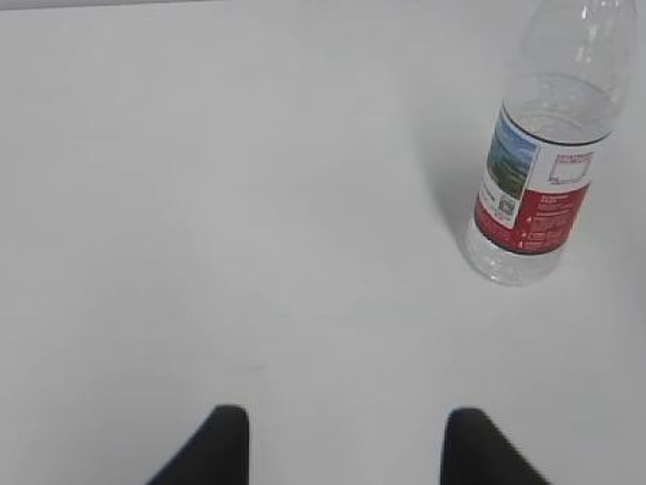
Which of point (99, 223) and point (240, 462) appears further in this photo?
point (99, 223)

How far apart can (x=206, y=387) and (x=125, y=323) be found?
0.07 metres

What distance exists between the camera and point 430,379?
1.329ft

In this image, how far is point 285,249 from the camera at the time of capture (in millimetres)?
472

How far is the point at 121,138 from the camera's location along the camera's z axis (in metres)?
0.55

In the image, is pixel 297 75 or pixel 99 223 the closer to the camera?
pixel 99 223

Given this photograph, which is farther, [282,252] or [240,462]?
[282,252]

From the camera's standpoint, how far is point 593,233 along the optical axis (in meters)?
0.49

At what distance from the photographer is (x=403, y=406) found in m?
0.39

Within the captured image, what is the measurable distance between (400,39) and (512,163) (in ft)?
1.01

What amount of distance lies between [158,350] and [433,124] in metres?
0.29

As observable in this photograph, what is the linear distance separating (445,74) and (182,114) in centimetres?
22.9

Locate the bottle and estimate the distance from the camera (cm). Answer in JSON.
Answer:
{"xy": [553, 136], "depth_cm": 36.2}

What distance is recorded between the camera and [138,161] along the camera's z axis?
1.733ft

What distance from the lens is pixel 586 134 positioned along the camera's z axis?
1.180 ft

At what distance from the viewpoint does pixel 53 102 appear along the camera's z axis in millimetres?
575

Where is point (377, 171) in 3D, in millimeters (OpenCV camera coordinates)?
(41, -53, 528)

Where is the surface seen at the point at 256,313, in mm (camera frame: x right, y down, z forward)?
(-41, 43, 435)
